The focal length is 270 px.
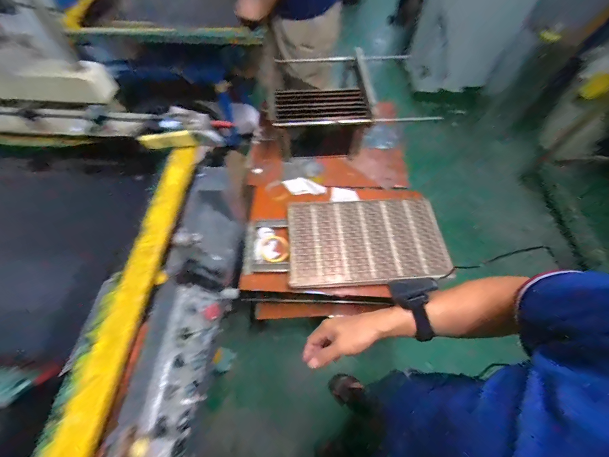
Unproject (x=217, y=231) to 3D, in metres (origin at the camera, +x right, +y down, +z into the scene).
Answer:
(-0.251, 0.010, 0.793)

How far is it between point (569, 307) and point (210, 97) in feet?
5.668

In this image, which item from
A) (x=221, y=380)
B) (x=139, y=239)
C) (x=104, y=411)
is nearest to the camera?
(x=104, y=411)

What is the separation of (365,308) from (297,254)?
37.7 centimetres

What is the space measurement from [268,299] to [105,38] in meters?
1.451

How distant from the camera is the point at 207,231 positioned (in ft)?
2.508

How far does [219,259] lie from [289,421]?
0.988 metres

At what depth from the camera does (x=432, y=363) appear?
1305 mm

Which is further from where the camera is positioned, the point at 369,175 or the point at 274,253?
the point at 369,175

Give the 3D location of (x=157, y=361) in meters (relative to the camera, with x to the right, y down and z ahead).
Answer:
(-0.314, 0.283, 0.585)

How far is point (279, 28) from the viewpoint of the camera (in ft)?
4.134

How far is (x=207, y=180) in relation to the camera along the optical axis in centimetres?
73.4

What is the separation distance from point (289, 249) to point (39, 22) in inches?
58.48

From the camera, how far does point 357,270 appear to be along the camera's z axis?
2.910 ft

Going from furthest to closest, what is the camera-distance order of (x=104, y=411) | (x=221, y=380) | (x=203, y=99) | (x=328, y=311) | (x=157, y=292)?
(x=203, y=99) > (x=221, y=380) > (x=328, y=311) > (x=157, y=292) > (x=104, y=411)

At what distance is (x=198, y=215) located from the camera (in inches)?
28.86

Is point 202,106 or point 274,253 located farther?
point 202,106

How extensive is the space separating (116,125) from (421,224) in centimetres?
93.4

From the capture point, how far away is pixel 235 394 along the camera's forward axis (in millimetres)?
1285

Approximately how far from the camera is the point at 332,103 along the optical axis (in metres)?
1.042

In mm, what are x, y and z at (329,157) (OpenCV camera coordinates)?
(105, -298, 1147)

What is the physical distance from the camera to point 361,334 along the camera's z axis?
1.399ft

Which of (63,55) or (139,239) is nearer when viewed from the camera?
(139,239)
